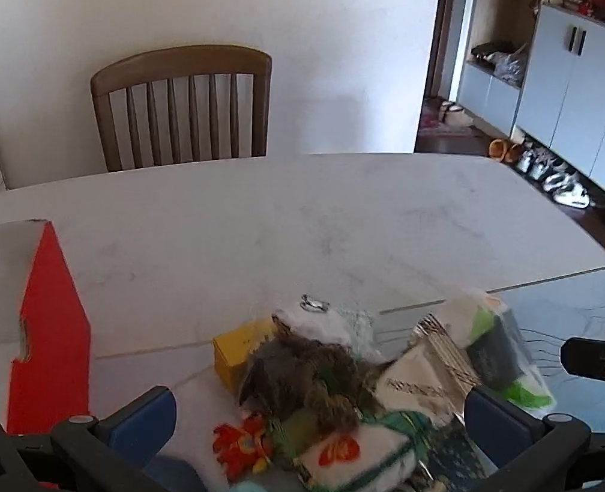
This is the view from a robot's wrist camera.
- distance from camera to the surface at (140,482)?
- roughly 0.067 m
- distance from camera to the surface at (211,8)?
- roughly 1.044 m
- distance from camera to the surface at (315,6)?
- roughly 1.115 m
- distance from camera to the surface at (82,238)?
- roughly 0.441 m
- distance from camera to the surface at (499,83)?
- roughly 2.575 m
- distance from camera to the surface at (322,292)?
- roughly 0.393 m
